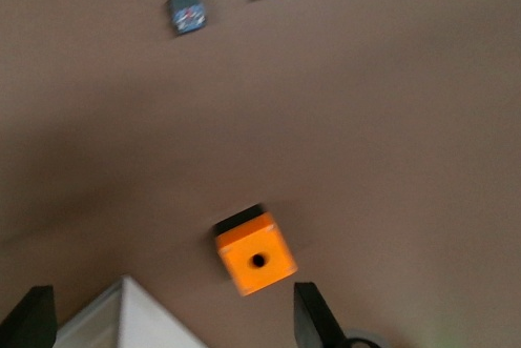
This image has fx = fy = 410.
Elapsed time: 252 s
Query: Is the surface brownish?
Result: Yes, it looks brownish.
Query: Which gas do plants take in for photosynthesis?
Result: Carbon dioxide
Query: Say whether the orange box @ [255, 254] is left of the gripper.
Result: no
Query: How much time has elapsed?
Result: 252 seconds have elapsed.
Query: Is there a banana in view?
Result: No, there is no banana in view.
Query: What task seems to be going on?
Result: Picking up a small block
